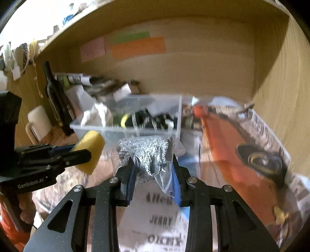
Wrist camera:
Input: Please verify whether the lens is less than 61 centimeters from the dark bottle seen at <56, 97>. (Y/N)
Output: Y
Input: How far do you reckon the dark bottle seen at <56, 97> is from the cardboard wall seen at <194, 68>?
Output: The dark bottle seen at <56, 97> and the cardboard wall seen at <194, 68> are 46.6 centimeters apart.
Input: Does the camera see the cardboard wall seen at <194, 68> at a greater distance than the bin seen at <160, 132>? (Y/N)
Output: Y
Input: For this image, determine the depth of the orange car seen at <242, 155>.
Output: From the viewpoint of this photo, the orange car seen at <242, 155> is 20.2 centimeters away.
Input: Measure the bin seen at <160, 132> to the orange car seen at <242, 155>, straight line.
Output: The 3D distance between the bin seen at <160, 132> and the orange car seen at <242, 155> comes to 19.1 centimeters.
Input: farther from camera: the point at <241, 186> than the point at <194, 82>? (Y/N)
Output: N
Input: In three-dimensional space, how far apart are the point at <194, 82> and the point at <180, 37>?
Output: The Euclidean distance from the point at <194, 82> to the point at <180, 37> measures 16.1 centimeters.
